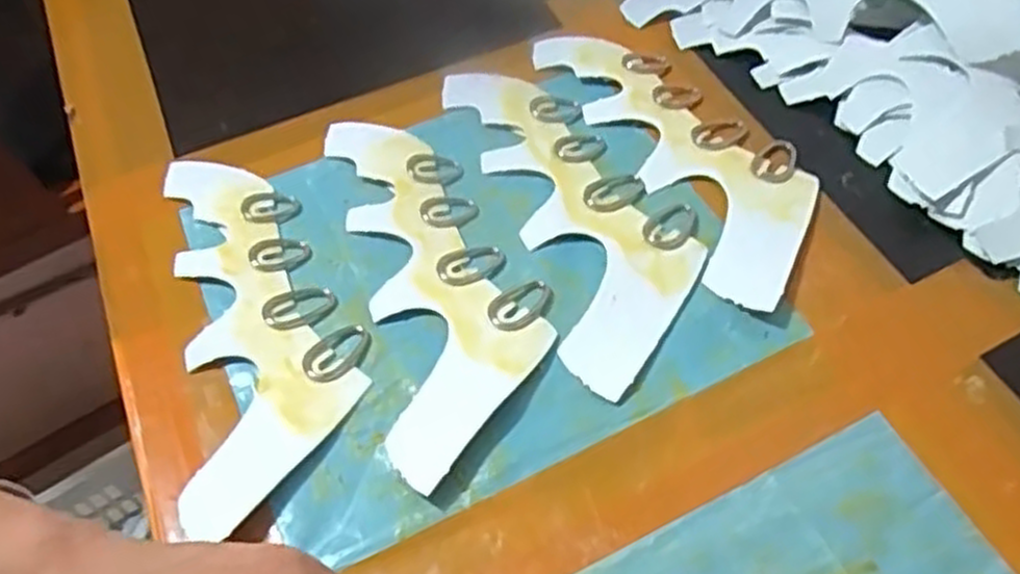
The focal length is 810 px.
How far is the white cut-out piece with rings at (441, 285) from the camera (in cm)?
39.4
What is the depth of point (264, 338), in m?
0.384
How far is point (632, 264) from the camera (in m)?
0.417
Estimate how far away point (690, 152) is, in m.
0.431
